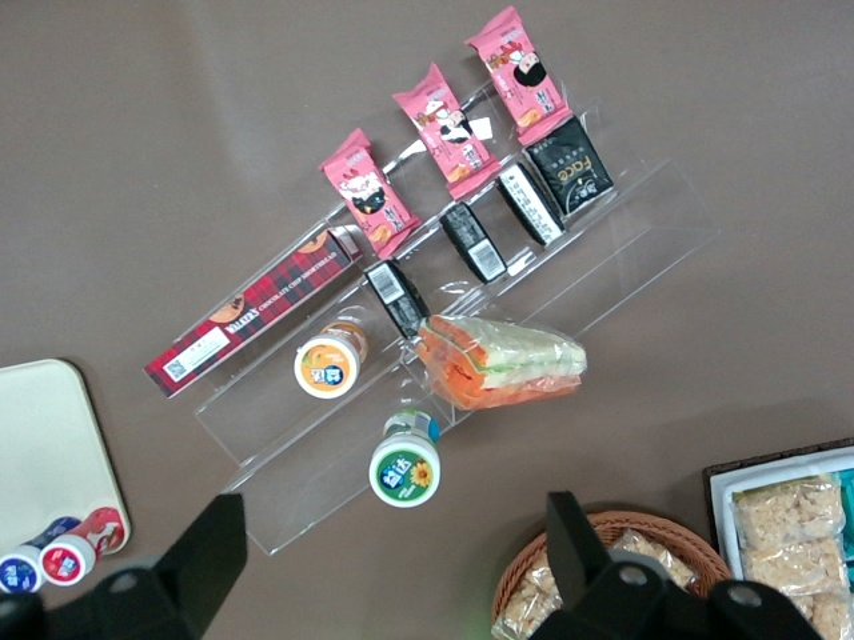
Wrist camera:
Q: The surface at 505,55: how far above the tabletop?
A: about 7 centimeters
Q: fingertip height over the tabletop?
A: about 46 centimeters
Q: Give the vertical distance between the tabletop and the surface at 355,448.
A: about 0 centimeters
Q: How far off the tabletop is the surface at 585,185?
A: about 12 centimeters
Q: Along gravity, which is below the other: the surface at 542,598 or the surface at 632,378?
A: the surface at 632,378
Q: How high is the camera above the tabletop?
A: about 60 centimeters
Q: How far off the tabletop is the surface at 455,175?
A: about 7 centimeters
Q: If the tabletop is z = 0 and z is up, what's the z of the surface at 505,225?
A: about 3 centimeters
